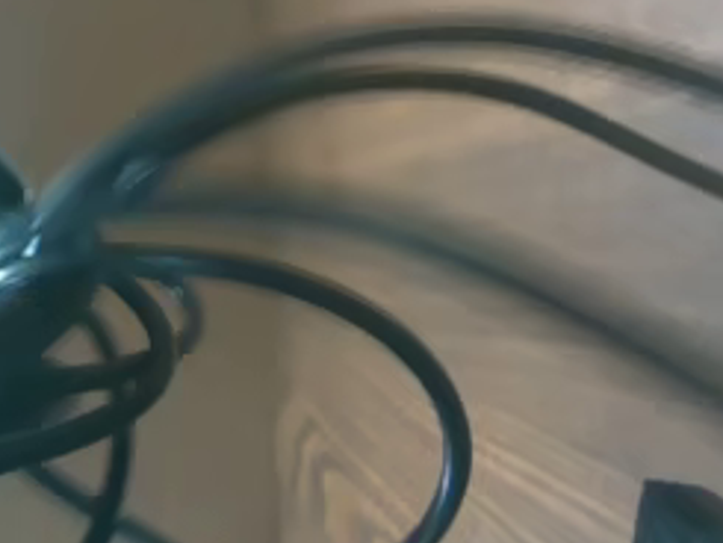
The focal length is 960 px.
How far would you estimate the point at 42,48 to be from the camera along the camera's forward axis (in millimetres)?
901

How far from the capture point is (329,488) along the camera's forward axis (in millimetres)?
759

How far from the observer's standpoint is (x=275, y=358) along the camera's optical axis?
0.93m

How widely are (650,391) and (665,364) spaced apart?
0.042 feet

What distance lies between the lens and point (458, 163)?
46.8 centimetres

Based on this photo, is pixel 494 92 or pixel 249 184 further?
pixel 249 184

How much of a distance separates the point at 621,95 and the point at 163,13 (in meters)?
0.69

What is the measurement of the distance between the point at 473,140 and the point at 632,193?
0.13 meters

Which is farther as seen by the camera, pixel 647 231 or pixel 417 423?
pixel 417 423

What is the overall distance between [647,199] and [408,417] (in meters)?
0.28

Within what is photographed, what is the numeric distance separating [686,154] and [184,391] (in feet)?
2.32

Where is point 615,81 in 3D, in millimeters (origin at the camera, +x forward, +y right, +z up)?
(333, 84, 65)

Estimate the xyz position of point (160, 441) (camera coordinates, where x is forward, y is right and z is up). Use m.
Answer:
(0.933, -0.197, -0.164)

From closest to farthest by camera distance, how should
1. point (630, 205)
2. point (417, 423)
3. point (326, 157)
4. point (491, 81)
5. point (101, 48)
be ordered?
1. point (630, 205)
2. point (491, 81)
3. point (417, 423)
4. point (326, 157)
5. point (101, 48)

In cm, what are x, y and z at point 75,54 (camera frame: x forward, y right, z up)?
(90.8, -28.4, 21.5)

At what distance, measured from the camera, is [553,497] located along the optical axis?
0.40 metres

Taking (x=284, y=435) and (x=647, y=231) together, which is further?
(x=284, y=435)

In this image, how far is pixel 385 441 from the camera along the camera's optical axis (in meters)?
0.61

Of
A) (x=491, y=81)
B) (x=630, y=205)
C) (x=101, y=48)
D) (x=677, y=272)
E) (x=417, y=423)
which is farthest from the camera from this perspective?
(x=101, y=48)

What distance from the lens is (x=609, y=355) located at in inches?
13.89

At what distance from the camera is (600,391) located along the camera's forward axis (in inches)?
14.15

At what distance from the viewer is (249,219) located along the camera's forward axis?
3.098 ft

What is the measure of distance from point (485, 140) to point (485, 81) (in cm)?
2.6
